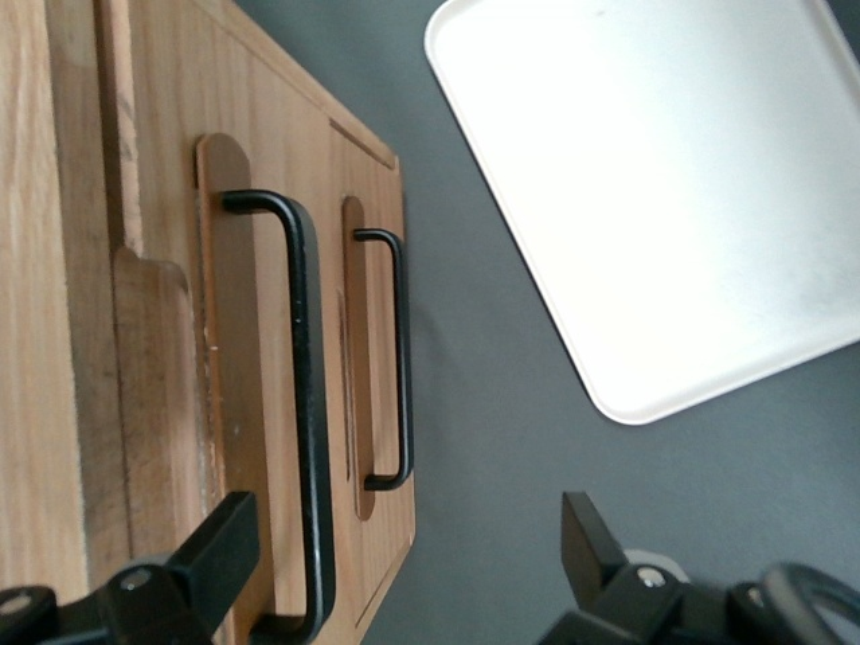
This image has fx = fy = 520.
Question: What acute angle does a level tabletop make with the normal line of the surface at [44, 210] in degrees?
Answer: 86°

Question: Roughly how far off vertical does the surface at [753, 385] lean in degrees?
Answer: 90°

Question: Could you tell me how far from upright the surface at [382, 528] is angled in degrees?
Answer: 2°

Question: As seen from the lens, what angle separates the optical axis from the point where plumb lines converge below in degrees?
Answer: 15°

